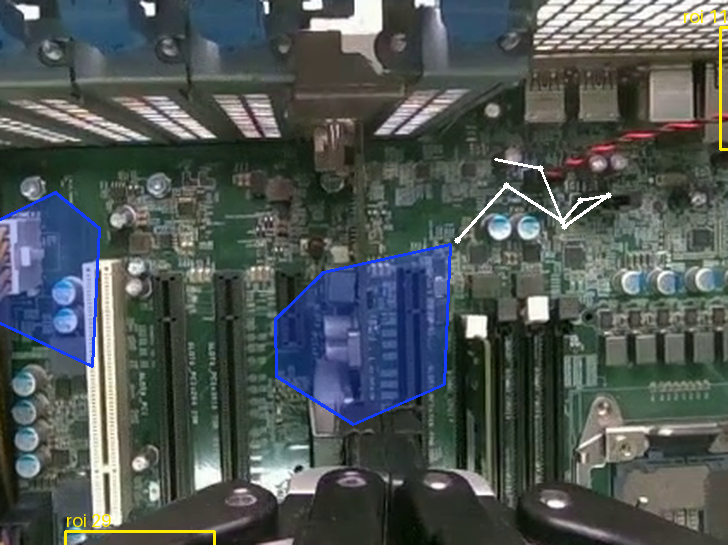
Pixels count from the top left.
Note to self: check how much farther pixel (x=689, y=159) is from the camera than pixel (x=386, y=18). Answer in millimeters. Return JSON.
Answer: {"estimate_mm": 118}
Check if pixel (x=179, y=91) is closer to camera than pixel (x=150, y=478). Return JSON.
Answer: {"estimate": true}
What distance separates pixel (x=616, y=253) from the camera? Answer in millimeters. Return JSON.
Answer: {"estimate_mm": 238}
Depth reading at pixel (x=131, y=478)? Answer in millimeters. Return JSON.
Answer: {"estimate_mm": 227}
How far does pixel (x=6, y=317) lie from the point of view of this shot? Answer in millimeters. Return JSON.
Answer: {"estimate_mm": 222}
